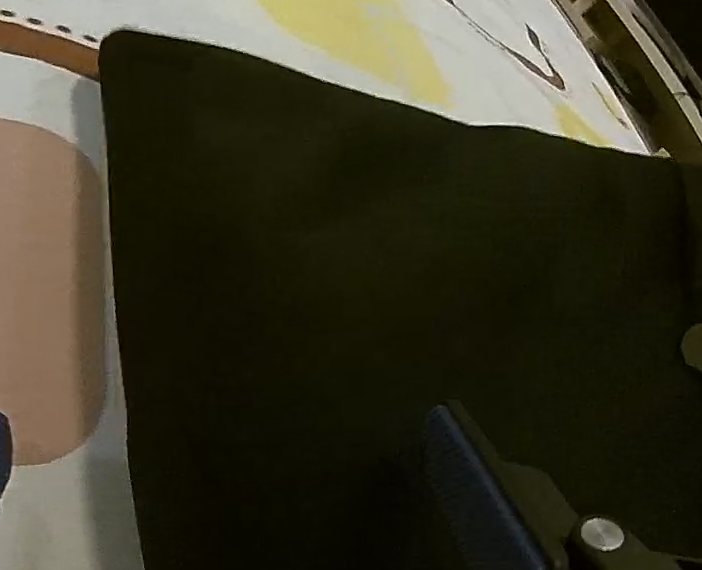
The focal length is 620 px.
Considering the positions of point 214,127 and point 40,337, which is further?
point 214,127

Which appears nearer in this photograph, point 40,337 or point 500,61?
point 40,337

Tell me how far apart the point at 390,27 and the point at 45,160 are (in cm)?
30.5

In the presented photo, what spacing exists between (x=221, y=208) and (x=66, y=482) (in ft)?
0.282

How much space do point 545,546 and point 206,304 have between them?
0.104 meters

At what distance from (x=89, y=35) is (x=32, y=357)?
0.139 metres

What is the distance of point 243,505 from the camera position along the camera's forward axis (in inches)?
5.20

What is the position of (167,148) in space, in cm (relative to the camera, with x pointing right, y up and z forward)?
(-5.4, 4.1, 17.5)

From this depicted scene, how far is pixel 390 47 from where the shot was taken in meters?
0.393

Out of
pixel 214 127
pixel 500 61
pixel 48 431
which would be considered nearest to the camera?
pixel 48 431

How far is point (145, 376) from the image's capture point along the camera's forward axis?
0.467ft

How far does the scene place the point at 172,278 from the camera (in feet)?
0.510

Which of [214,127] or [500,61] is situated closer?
[214,127]

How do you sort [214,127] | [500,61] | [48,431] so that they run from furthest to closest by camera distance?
[500,61] → [214,127] → [48,431]

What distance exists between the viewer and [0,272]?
0.146 m

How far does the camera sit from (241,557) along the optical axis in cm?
12.6

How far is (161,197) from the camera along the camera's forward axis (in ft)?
0.547

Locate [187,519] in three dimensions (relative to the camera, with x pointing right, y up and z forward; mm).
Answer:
(-35, -53, 128)

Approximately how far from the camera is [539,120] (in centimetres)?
52.4

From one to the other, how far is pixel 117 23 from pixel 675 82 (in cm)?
169.9

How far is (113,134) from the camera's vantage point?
0.173m

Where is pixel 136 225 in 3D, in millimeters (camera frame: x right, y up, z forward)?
(-59, 16, 161)

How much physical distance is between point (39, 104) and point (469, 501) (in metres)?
0.176
